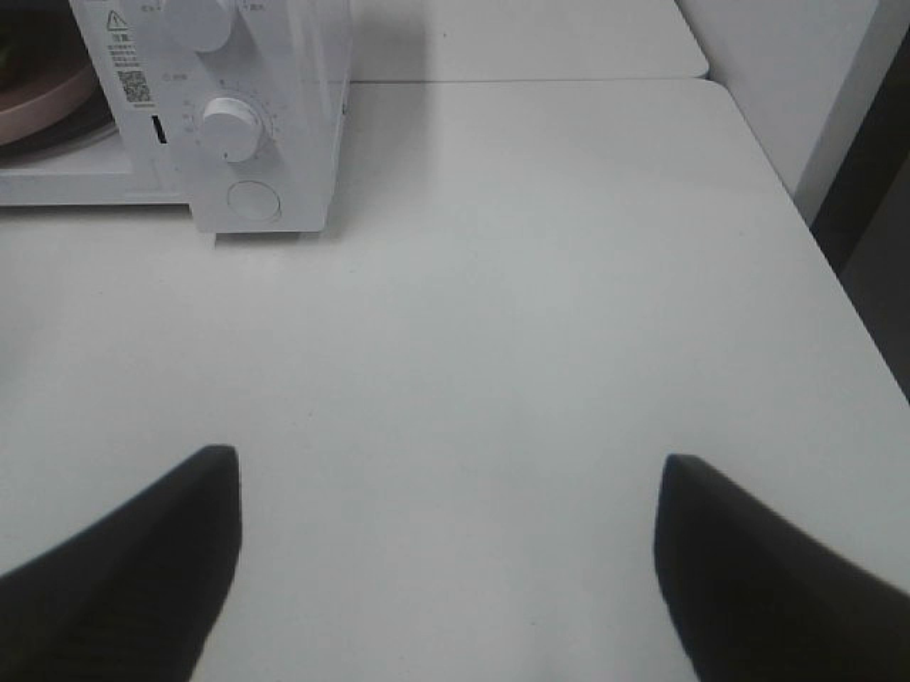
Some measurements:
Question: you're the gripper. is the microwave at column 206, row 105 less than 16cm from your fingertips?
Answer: No

